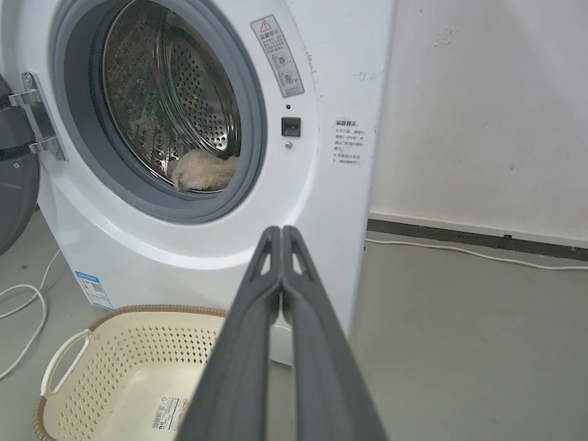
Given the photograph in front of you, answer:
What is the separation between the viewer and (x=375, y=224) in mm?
975

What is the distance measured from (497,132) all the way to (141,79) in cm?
81.3

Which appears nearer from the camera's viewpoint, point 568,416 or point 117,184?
point 117,184

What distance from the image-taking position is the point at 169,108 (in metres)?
0.635

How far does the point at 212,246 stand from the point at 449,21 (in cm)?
70.2

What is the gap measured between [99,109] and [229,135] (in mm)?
350

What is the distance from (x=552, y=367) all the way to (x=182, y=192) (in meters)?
0.801

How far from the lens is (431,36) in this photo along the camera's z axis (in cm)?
68.8

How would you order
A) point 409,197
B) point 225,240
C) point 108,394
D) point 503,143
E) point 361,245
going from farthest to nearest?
point 409,197 → point 503,143 → point 108,394 → point 225,240 → point 361,245

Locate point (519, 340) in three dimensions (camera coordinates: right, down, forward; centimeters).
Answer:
(48.2, 25.7, 65.9)

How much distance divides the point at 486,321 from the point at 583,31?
642 millimetres

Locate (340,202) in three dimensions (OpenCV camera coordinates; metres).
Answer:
(0.054, -0.021, 0.358)

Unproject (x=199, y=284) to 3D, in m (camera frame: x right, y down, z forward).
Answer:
(-0.169, 0.113, 0.522)

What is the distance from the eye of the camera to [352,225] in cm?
37.0

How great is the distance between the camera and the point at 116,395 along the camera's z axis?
0.538 metres

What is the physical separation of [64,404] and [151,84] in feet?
1.905

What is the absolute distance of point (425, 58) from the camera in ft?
2.340

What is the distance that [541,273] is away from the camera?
81.7cm

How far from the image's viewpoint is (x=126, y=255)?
54.2 cm

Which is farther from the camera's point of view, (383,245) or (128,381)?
(383,245)

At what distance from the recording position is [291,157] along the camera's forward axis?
0.367m

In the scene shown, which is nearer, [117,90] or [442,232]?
[117,90]

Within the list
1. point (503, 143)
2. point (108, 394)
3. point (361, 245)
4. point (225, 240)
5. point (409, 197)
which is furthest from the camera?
point (409, 197)
